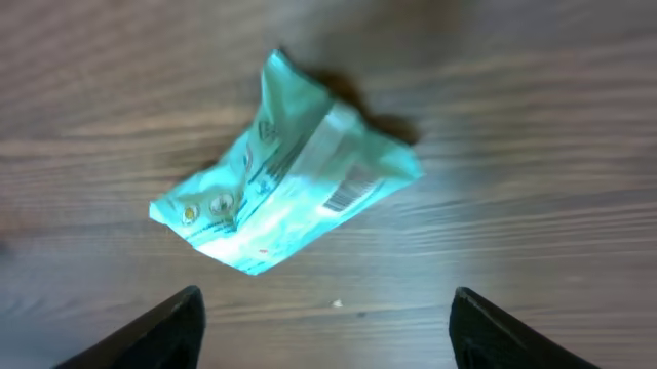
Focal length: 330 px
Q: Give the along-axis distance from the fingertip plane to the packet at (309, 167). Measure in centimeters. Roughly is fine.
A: Roughly 6 cm ahead of the tips.
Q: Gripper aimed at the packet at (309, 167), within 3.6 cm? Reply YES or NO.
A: YES
